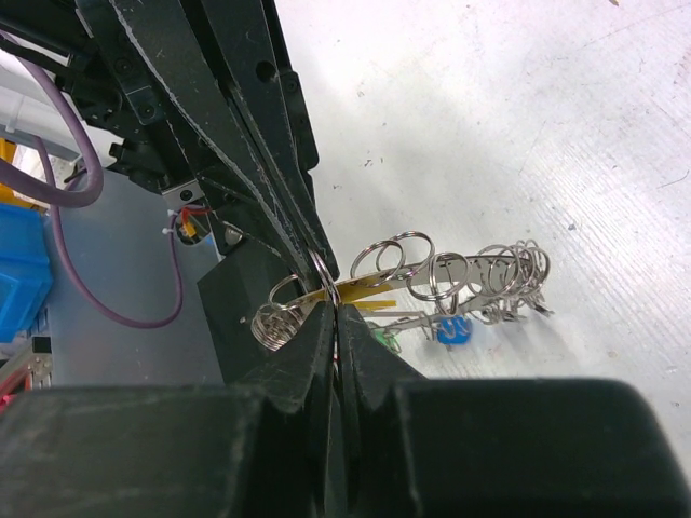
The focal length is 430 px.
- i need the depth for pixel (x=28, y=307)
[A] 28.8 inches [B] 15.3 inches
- A
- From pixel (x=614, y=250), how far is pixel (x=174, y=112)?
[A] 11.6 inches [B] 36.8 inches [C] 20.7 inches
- A
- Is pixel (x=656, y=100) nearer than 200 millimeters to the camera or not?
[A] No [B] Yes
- A
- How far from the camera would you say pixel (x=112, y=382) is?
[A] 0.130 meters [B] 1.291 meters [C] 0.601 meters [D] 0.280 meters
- C
